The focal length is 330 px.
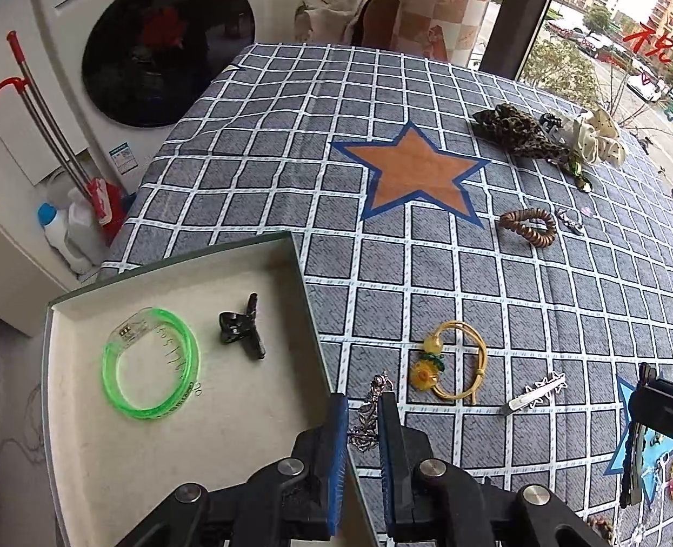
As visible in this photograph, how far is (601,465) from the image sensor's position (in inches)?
6.62

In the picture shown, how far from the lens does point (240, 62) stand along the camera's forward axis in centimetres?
41.5

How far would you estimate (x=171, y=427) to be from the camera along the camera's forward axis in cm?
18.4

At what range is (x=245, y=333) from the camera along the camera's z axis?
8.23 inches

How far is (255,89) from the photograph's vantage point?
0.394 metres

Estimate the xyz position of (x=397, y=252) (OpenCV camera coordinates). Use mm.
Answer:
(47, -17, 259)

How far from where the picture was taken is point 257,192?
0.952ft

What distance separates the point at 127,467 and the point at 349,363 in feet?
0.580

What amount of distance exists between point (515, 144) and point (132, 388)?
43.7 cm

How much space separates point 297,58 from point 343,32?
0.394 meters

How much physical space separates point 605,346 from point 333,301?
0.245m

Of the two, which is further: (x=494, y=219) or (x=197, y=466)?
(x=494, y=219)

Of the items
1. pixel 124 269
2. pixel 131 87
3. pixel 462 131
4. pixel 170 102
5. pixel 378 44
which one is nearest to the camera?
pixel 124 269

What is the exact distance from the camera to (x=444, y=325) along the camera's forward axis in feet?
0.714

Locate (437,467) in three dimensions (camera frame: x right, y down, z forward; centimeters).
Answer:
(2.5, 4.9, 7.2)

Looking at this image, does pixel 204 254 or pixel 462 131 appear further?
pixel 462 131

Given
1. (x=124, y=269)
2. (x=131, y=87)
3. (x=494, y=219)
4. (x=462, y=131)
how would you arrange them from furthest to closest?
(x=131, y=87) > (x=462, y=131) > (x=494, y=219) > (x=124, y=269)

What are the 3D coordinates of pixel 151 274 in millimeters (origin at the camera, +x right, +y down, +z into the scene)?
(-134, -3, 215)

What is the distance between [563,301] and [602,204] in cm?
19.2

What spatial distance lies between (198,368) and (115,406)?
7.6 cm

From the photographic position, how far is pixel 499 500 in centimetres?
6.1

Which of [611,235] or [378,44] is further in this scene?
[378,44]

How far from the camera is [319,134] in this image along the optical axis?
0.326 meters
